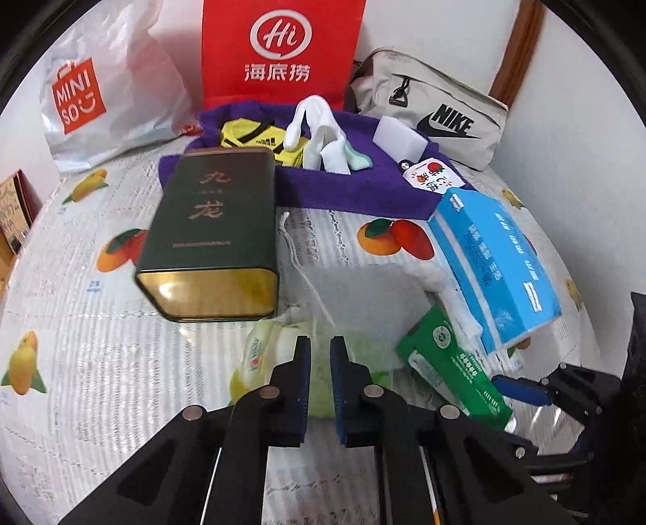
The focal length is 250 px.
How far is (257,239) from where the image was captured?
12.1cm

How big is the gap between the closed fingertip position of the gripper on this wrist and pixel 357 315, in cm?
5.2

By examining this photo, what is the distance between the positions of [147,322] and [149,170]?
210mm

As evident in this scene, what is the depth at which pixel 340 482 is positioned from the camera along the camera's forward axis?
11.1 centimetres

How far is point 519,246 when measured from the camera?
0.17 metres

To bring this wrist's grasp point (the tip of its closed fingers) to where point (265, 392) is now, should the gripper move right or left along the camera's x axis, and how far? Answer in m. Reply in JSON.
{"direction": "left", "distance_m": 0.018}

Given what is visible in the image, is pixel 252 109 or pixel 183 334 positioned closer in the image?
pixel 183 334

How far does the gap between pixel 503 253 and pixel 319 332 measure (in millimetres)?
168

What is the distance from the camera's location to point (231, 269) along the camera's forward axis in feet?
0.36

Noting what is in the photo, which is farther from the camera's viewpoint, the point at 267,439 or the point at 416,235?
the point at 416,235

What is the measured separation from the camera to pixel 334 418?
133 mm

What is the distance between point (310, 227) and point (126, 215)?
0.19 m

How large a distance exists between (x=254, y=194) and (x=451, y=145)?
421 mm

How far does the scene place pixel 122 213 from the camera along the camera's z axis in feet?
0.63

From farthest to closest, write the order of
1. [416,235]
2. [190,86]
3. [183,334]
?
[190,86]
[416,235]
[183,334]

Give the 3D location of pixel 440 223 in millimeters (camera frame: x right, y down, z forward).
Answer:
(127, -59, 231)

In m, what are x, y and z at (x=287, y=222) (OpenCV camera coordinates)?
(-0.028, -0.052, 0.216)

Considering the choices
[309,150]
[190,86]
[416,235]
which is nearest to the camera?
[309,150]

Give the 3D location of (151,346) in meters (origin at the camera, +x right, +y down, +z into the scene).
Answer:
(-0.114, 0.044, 0.136)

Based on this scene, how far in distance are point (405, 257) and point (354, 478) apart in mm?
186

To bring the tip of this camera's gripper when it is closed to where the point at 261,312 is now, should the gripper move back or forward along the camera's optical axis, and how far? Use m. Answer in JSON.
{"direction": "forward", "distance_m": 0.024}

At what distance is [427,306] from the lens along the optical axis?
0.18m

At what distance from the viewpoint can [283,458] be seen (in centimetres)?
11.5

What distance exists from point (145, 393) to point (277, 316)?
107 millimetres

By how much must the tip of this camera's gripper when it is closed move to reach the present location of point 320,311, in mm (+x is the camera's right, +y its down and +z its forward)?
(1, -13, 42)

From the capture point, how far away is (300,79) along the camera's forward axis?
28.1cm

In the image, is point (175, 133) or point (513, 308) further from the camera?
point (175, 133)
